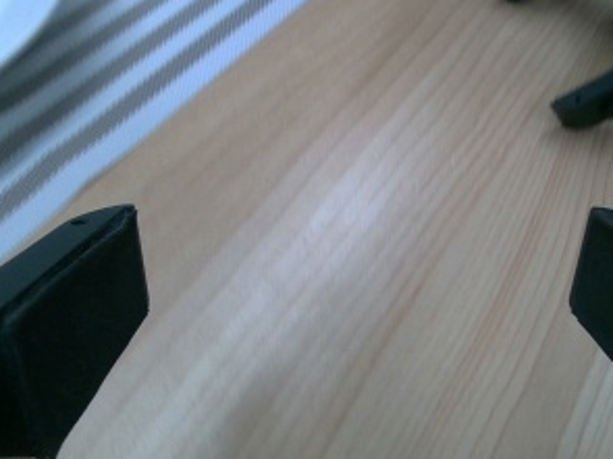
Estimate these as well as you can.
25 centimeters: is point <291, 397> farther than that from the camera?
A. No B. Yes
A
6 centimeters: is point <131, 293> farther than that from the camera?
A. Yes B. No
A
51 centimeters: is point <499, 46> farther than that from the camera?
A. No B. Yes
A
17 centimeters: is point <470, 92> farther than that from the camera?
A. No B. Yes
B
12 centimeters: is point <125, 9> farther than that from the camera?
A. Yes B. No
A
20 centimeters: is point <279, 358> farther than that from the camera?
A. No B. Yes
A
